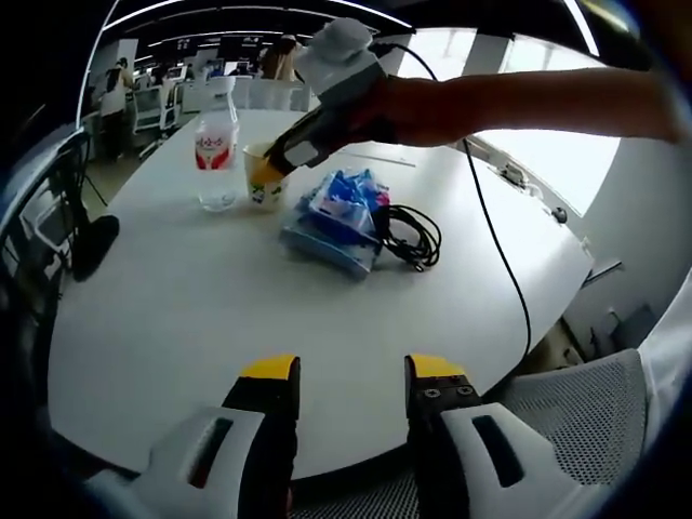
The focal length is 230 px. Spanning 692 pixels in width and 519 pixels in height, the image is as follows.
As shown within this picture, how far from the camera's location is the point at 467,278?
29.9 centimetres

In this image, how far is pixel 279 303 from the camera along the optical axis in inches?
7.74

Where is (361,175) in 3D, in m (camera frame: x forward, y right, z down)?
(0.334, 0.013, -0.126)

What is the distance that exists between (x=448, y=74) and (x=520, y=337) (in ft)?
12.773

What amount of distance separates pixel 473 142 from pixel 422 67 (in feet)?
6.365

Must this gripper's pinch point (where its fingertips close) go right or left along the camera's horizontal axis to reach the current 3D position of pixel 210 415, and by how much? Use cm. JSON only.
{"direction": "left", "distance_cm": 4.7}

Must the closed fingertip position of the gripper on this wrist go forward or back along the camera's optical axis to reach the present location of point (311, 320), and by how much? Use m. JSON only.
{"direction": "forward", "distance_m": 0.069}

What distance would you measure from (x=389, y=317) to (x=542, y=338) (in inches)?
10.51

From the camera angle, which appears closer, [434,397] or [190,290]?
[434,397]

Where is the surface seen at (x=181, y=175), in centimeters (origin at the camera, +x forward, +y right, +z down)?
(30.1, -30.5, -14.7)

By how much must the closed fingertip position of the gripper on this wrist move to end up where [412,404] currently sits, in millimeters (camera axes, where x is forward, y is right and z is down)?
(-46, 27, 10)

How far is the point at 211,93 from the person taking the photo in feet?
0.530

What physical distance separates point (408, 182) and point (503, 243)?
0.263m

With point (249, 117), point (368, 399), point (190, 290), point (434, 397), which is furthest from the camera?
point (249, 117)

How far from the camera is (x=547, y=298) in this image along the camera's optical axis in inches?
12.95

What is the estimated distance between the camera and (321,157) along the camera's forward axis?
202mm

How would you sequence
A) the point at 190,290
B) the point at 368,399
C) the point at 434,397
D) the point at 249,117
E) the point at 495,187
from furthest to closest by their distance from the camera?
the point at 495,187 > the point at 249,117 > the point at 190,290 > the point at 368,399 > the point at 434,397

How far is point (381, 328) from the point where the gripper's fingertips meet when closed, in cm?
8.8

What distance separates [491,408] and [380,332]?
0.486 ft

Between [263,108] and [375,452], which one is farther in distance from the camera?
[263,108]

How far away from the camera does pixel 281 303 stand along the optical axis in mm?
197

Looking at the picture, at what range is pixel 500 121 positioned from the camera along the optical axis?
0.140 metres

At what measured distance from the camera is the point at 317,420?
13.3cm

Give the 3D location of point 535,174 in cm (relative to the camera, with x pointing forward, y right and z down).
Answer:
(178.9, 201.0, -92.2)

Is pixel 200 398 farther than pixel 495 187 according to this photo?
No

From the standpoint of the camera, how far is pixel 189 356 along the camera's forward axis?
0.438 feet

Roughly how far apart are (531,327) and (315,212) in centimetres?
35.5
